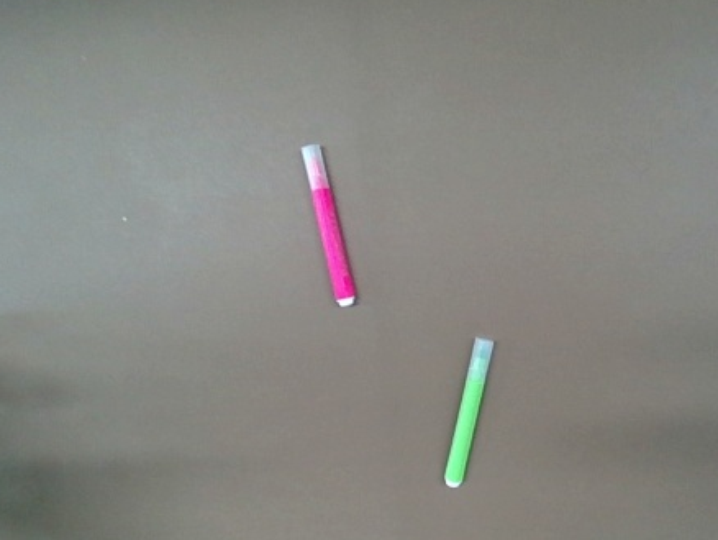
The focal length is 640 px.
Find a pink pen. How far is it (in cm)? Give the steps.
Position in the image: (345, 289)
Edges: (309, 145), (348, 306)
Size in pixels = √((348 - 309)² + (306 - 145)²) = 166 px
Real size ≈ 13.5 cm
Depth = focal length × real size / size in pixels = 640 × 13.5 / 166 = 52.0 cm
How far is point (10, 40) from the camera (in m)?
0.536
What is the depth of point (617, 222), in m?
0.500
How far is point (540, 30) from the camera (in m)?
0.481
